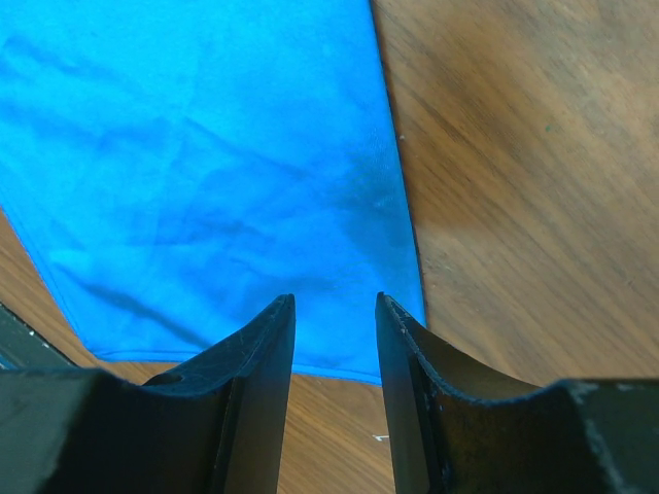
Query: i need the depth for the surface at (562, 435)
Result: 3.3 cm
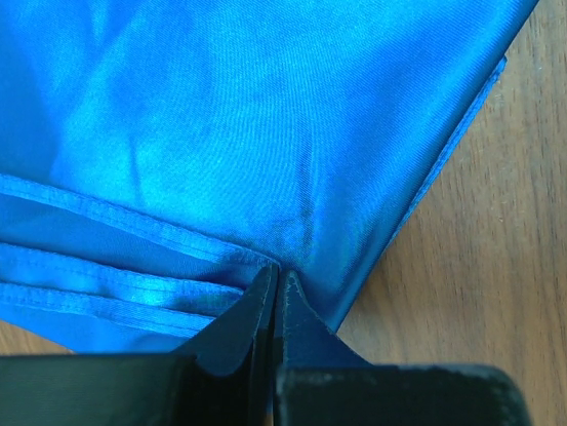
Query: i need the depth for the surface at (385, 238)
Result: 13.4 cm
